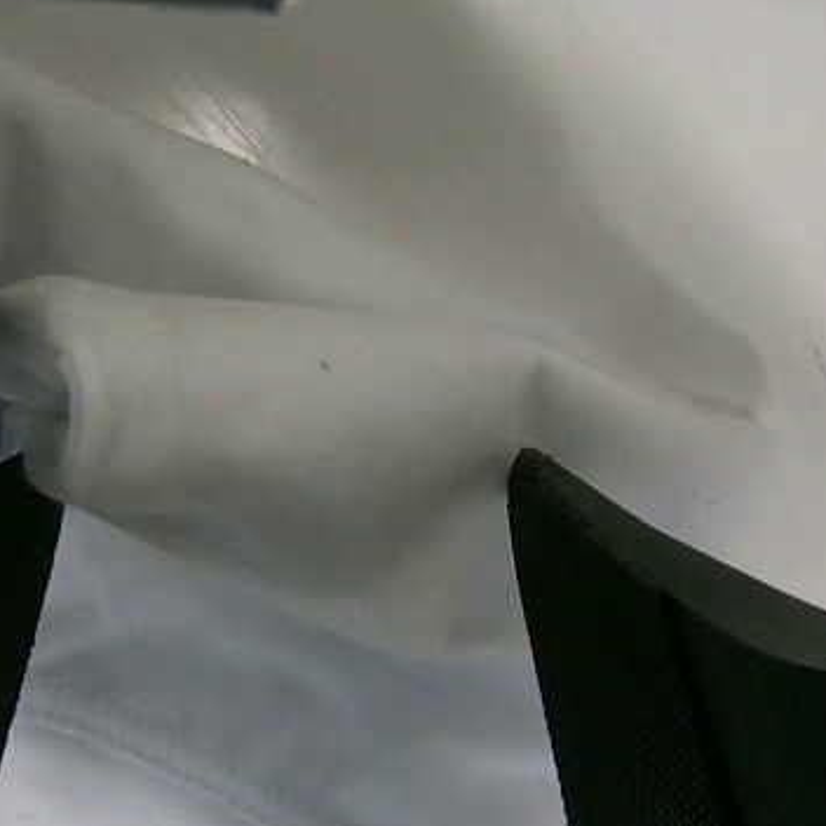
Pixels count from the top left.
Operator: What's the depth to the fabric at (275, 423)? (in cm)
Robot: 13.3
